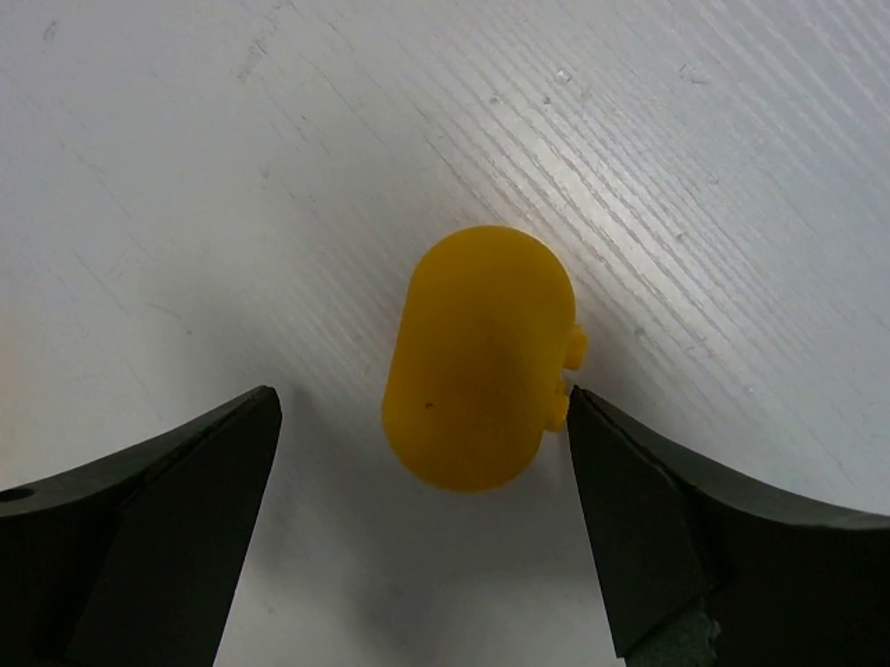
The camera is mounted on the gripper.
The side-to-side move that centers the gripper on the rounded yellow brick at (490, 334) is 1.6 cm to the right.
